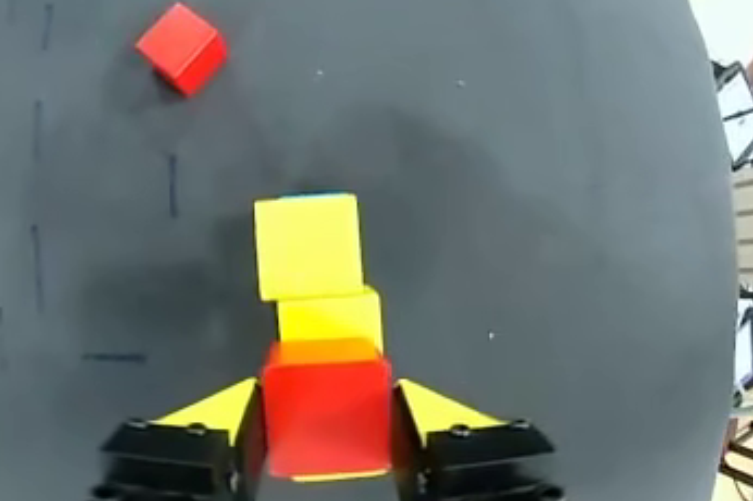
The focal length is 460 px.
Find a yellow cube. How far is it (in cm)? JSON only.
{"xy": [307, 234], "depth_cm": 13.5}
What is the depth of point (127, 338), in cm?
21.4
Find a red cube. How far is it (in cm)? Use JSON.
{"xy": [181, 44], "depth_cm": 20.0}
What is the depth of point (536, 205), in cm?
23.1
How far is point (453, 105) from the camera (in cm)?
23.4
